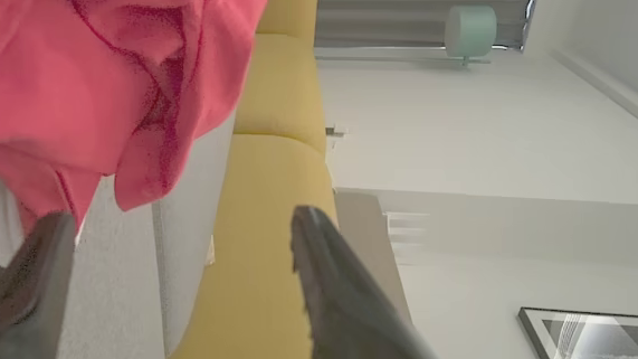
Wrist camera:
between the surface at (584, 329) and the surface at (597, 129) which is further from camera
The surface at (597, 129) is the farther one.

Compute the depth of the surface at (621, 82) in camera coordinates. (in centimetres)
Maybe 349 cm.

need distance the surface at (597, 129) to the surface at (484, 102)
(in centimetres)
roughly 52 cm

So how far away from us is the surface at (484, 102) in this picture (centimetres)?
Around 318 cm.

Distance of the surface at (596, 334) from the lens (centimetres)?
Somewhere near 202 cm.

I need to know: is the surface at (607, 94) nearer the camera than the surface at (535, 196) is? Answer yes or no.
No.

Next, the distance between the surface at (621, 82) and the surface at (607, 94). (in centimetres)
I get 16 cm.

